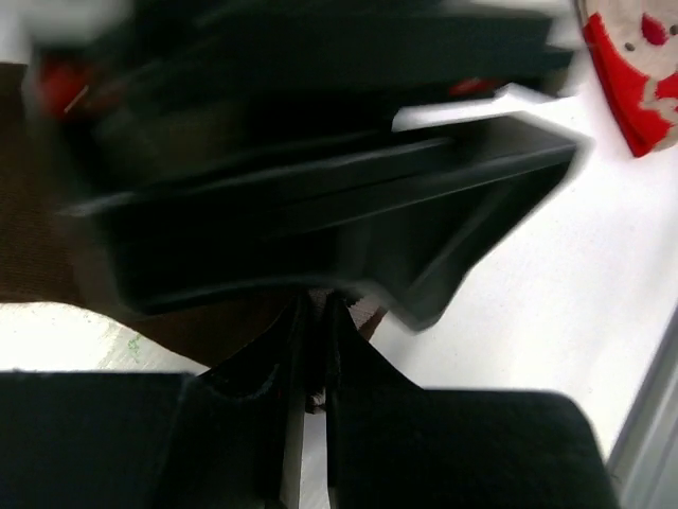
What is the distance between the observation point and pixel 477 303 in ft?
0.632

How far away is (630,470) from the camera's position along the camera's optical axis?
8.34 inches

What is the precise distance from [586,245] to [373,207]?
20.2 centimetres

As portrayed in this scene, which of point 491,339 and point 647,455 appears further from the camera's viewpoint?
point 647,455

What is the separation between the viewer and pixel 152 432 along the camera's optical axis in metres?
0.031

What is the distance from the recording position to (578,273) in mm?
216

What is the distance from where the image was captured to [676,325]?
0.774 ft

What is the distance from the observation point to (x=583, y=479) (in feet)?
0.098

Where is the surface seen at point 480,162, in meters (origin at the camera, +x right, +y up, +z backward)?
(0.025, 0.016, -0.071)

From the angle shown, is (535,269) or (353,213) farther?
(535,269)

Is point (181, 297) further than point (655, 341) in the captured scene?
No

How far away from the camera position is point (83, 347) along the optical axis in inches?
5.49

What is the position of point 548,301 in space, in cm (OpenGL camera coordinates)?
(10.6, -2.2, -20.7)

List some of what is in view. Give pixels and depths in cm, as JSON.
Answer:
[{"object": "red-and-white sock", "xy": [636, 86], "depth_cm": 22.8}]

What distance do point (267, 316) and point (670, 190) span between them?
25.1 cm

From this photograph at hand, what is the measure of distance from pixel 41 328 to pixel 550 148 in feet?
0.515

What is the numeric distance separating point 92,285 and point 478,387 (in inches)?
6.60

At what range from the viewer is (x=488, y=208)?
0.100 m
